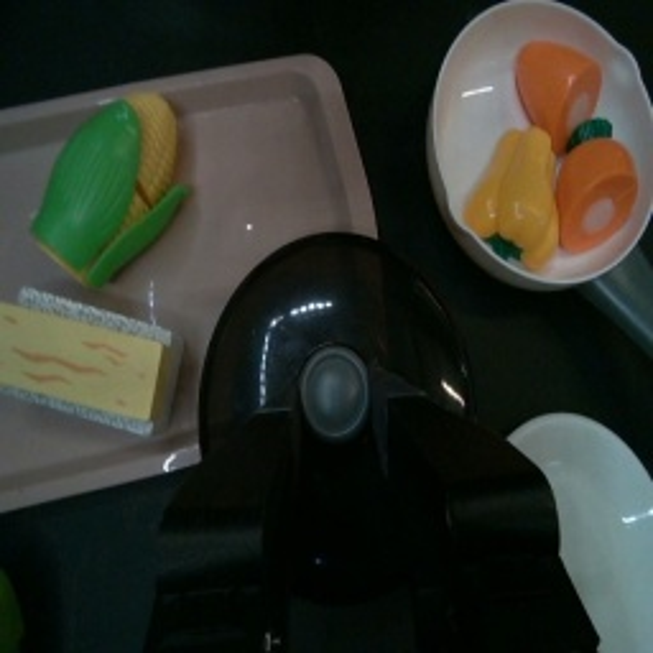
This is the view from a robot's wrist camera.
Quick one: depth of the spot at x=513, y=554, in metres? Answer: About 0.071 metres.
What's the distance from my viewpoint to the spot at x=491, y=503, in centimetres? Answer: About 7.2 centimetres.
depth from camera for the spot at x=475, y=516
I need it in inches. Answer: About 2.8 inches.
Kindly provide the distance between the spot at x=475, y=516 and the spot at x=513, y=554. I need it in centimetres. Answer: About 0.9 centimetres.
